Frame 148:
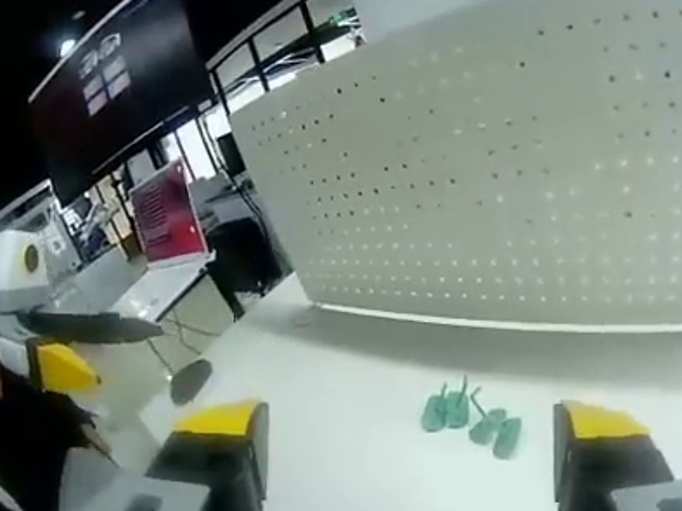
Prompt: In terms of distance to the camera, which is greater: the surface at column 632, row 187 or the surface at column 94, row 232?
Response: The surface at column 94, row 232

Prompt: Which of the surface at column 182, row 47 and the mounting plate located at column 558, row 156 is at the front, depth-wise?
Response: The mounting plate located at column 558, row 156

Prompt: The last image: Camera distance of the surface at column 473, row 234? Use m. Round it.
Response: 0.39 metres

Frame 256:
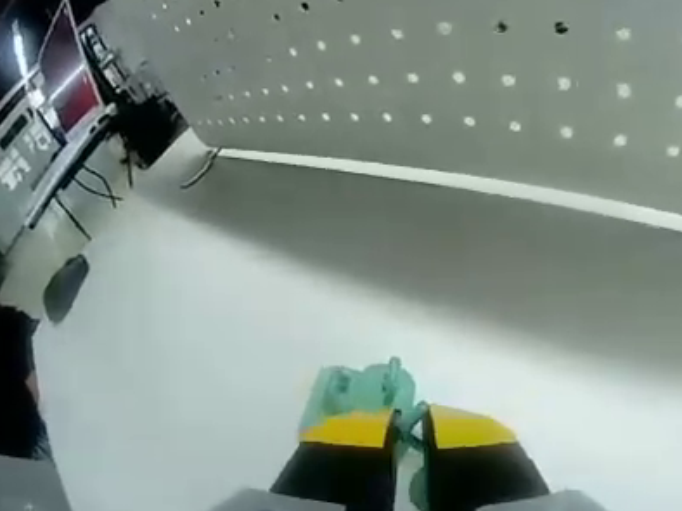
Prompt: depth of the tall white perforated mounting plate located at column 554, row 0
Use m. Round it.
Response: 0.09 metres

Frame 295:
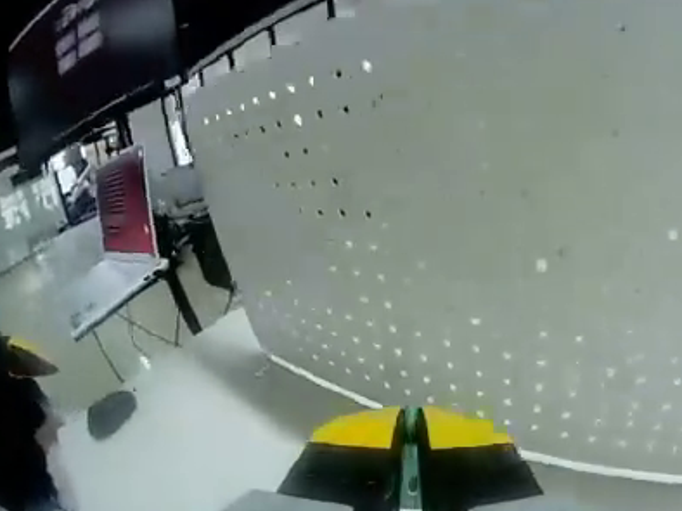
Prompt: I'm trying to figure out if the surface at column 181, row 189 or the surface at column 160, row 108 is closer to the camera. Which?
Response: The surface at column 181, row 189

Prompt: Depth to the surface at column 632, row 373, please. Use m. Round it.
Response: 0.18 metres

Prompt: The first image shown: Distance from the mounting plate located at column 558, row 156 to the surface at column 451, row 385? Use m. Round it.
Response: 0.28 metres

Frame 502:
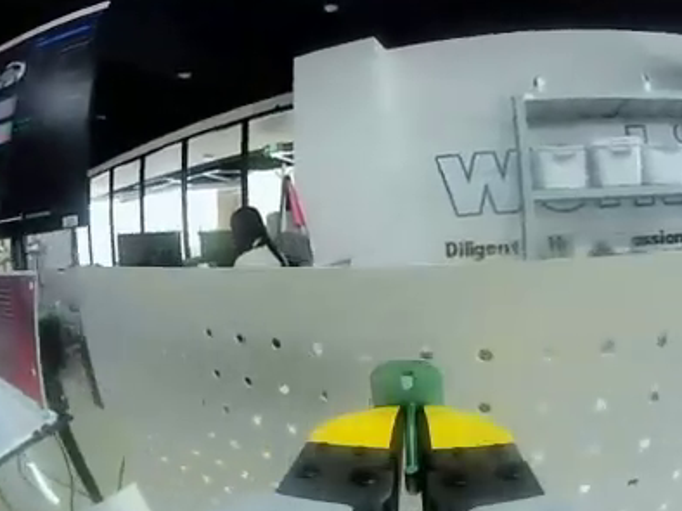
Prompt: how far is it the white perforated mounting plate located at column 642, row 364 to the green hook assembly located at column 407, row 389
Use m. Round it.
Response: 0.10 metres

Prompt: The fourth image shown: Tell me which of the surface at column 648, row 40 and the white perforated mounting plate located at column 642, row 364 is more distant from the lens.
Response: The surface at column 648, row 40

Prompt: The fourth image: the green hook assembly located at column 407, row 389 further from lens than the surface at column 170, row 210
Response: No

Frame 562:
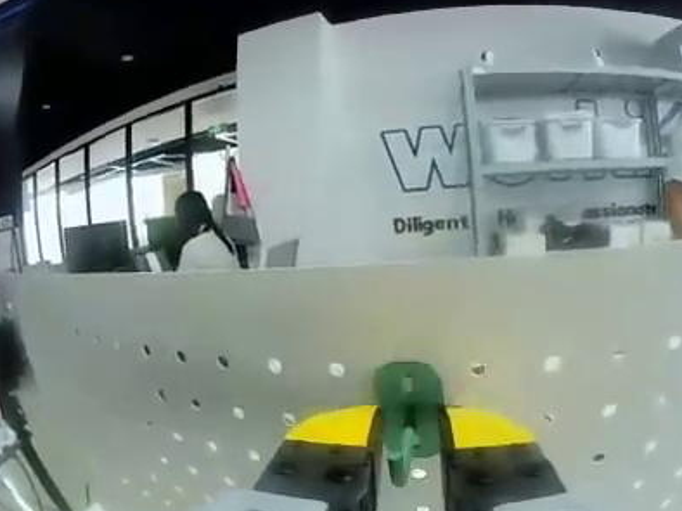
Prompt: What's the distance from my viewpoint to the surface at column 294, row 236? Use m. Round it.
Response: 2.67 metres

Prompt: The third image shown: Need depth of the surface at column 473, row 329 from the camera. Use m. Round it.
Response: 0.25 metres

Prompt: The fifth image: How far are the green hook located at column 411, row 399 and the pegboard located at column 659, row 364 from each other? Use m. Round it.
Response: 0.09 metres

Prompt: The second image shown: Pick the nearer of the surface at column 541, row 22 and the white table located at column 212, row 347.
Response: The surface at column 541, row 22

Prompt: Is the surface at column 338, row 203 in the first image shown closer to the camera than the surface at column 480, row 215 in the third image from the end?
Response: No

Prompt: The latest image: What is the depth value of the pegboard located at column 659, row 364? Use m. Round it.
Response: 0.09 metres

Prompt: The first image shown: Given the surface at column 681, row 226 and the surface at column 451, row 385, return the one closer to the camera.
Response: The surface at column 681, row 226

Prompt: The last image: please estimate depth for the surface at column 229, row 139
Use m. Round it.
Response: 3.49 metres

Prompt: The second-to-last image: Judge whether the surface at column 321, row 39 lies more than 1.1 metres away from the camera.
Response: Yes

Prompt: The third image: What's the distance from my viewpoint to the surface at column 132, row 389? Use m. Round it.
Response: 0.52 metres

